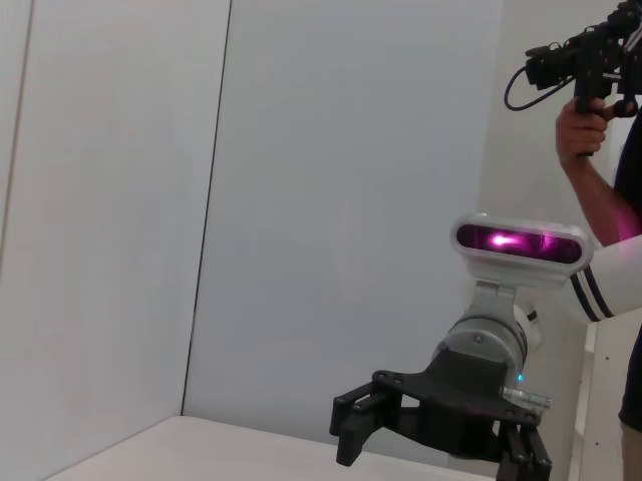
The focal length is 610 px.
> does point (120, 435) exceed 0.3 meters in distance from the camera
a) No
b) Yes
b)
